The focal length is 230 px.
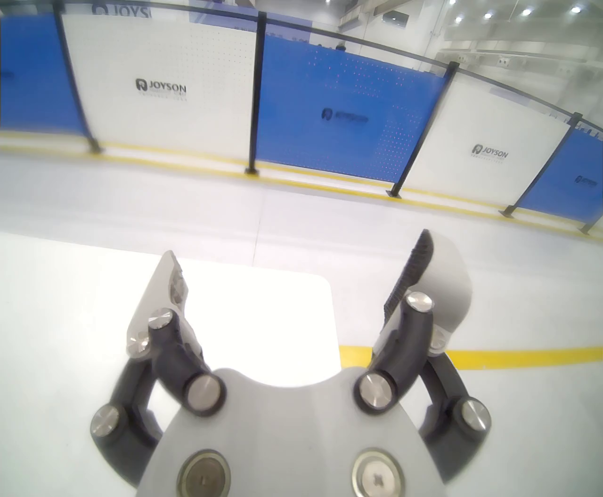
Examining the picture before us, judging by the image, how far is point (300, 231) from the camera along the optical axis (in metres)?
1.594

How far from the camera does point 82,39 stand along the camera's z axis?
1.437 m

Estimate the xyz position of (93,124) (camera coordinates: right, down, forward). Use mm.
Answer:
(-1838, -1012, 1863)

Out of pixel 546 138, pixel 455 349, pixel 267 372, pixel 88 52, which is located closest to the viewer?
pixel 267 372

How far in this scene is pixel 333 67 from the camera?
1627mm

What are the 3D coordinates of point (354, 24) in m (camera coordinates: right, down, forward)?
(0.397, -1.628, 1.631)

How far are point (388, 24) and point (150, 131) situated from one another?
86.14 inches

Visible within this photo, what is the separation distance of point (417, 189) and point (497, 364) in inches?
67.27

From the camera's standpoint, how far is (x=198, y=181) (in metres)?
1.839

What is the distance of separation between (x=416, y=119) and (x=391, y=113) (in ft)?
0.762

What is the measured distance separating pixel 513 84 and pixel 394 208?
1470mm

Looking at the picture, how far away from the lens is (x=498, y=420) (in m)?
0.891

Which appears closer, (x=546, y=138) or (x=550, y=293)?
(x=550, y=293)

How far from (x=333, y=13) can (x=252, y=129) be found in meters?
1.044

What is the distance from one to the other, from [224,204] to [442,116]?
1930 millimetres

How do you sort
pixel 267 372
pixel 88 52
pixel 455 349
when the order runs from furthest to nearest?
1. pixel 88 52
2. pixel 455 349
3. pixel 267 372

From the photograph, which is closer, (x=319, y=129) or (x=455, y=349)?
(x=455, y=349)

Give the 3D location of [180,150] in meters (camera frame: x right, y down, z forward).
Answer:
(-1.110, -0.817, 2.034)

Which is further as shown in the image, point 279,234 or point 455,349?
point 279,234

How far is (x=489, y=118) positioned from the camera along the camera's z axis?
186.2cm

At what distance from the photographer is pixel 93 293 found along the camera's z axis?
37.7 cm

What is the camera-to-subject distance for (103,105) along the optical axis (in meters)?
1.760

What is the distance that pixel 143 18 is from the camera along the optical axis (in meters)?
1.390
